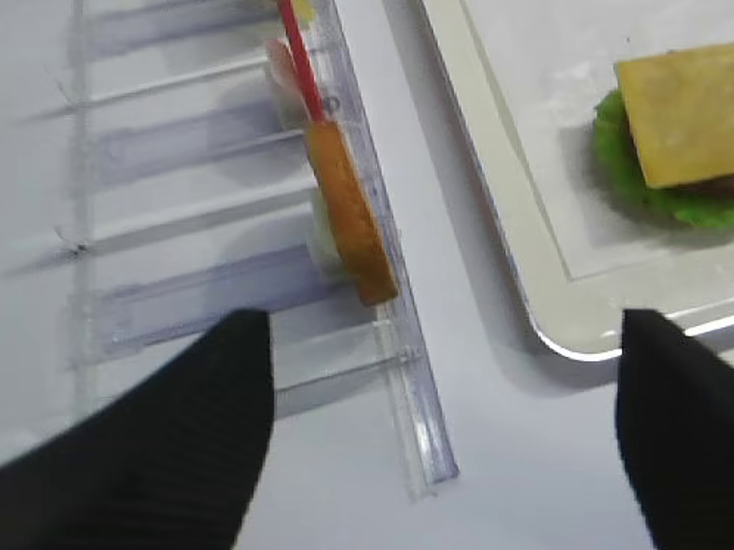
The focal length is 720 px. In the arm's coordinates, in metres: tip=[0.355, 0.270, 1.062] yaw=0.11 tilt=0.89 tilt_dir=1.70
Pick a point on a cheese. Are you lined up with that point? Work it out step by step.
Cheese: at (715, 109)
Where the gripper would land if lowered straight down: (457, 516)
Offset right in the image ≈ 0.143 m
Offset up in the image ≈ 0.195 m
Image right, in the arm's axes = (cos(yaw), sin(yaw)) = (cos(0.11), sin(0.11)) = (0.994, 0.110)
Image up, in the arm's axes = (-sin(yaw), cos(yaw)) = (-0.110, 0.994)
Move = offset right · image right + offset up · image up = 0.143 · (0.994, 0.110) + 0.195 · (-0.110, 0.994) = (0.121, 0.210) m
Goal = tip + move = (0.355, 0.270) + (0.121, 0.210) = (0.476, 0.480) m
Distance to move = √(0.121² + 0.210²) = 0.242 m
Lined up (within 0.02 m)? 0.242 ≥ 0.02, so no
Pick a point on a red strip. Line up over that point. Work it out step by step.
Red strip: at (299, 53)
Where the gripper would land if lowered straight down: (457, 516)
Offset right in the image ≈ -0.085 m
Offset up in the image ≈ 0.236 m
Image right, in the arm's axes = (cos(yaw), sin(yaw)) = (cos(0.11), sin(0.11)) = (0.994, 0.110)
Image up, in the arm's axes = (-sin(yaw), cos(yaw)) = (-0.110, 0.994)
Move = offset right · image right + offset up · image up = -0.085 · (0.994, 0.110) + 0.236 · (-0.110, 0.994) = (-0.110, 0.225) m
Goal = tip + move = (0.355, 0.270) + (-0.110, 0.225) = (0.245, 0.495) m
Distance to move = √((-0.110)² + 0.225²) = 0.250 m
Lined up to begin with (within 0.02 m)? 0.250 ≥ 0.02, so no
